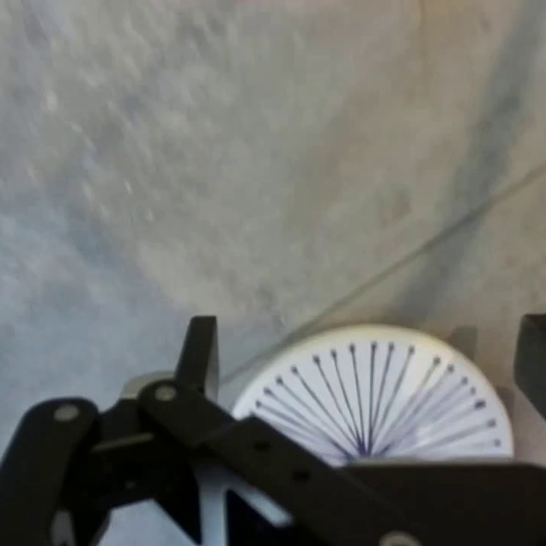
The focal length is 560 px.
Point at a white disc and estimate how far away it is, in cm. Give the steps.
Pixel: (371, 402)
Edges: (234, 401), (492, 388)
Apparent span = sqrt((492 - 234)^2 + (401 - 388)^2) = 258 px
Physical span: about 8.6 cm
Distance = focal length * physical span / apparent span = 560 * 8.6 / 258 = 18.7 cm
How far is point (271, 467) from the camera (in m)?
0.09
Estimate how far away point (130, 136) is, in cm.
16.8
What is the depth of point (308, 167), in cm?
17.0
